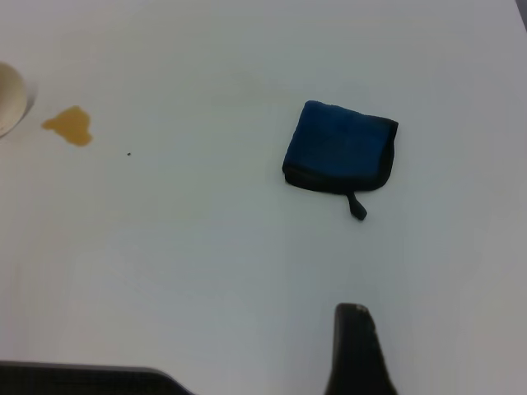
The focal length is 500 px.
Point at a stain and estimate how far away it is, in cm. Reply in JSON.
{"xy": [67, 125], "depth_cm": 60.8}
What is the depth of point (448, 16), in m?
0.709
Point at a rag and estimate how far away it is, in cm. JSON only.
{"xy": [342, 156], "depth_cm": 56.2}
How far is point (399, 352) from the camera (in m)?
0.467
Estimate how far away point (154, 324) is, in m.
0.481
